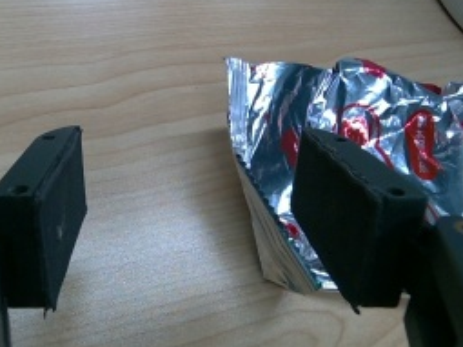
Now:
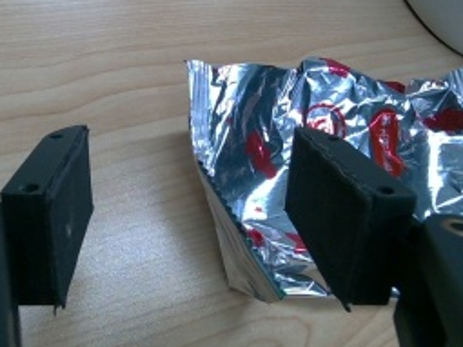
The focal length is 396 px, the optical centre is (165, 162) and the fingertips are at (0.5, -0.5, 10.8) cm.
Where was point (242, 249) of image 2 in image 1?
[278, 241]
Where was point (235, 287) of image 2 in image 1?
[269, 279]
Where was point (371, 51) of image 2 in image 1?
[407, 54]
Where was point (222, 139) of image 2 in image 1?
[259, 134]
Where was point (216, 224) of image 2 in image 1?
[253, 217]
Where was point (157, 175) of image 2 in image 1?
[193, 169]
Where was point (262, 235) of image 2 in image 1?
[297, 229]
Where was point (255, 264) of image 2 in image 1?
[291, 256]
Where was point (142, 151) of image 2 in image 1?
[179, 146]
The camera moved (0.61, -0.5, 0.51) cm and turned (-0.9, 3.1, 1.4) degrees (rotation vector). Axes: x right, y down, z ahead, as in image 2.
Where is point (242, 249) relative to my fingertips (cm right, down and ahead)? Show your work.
Same point in image 1: (278, 241)
Lens distortion: small
Without the rotation = (278, 241) rotated by (0.9, -3.1, -1.4) degrees = (257, 231)
Shift in y = 231 - 249 = -18 px
Pixels from centre = 231 - 162 = 69 px
Depth = (focal length * move down - pixels from centre * move ahead) / shift = (396 * (-0.5) - 69 * 0.51) / (-18) = (-198 - 35.19) / (-18) = -233.19 / (-18) = 13.0 cm
Right of the camera = (x - centre x) * depth / focal length = (242 - 165) * 13.0 / 396 = 2.5 cm
Down from the camera = (y - centre y) * depth / focal length = (249 - 162) * 13.0 / 396 = 2.9 cm
Offset = (right, down, depth) - fingertips = (2.5, 2.9, 13.0) - (0.5, -0.5, 10.8) = (2.0, 3.4, 2.2) cm
Is that point where the fingertips would close? no
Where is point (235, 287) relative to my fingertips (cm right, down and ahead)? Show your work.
Same point in image 1: (269, 279)
Lens distortion: small
Without the rotation = (269, 279) rotated by (0.9, -3.1, -1.4) degrees = (249, 269)
Shift in y = 269 - 287 = -18 px
Pixels from centre = 269 - 162 = 107 px
Depth = (focal length * move down - pixels from centre * move ahead) / shift = (396 * (-0.5) - 107 * 0.51) / (-18) = (-198 - 54.57) / (-18) = -252.57 / (-18) = 14.0 cm
Right of the camera = (x - centre x) * depth / focal length = (235 - 165) * 14.0 / 396 = 2.5 cm
Down from the camera = (y - centre y) * depth / focal length = (287 - 162) * 14.0 / 396 = 4.4 cm
Offset = (right, down, depth) - fingertips = (2.5, 4.4, 14.0) - (0.5, -0.5, 10.8) = (2.0, 4.9, 3.2) cm
Is that point where the fingertips would close? no
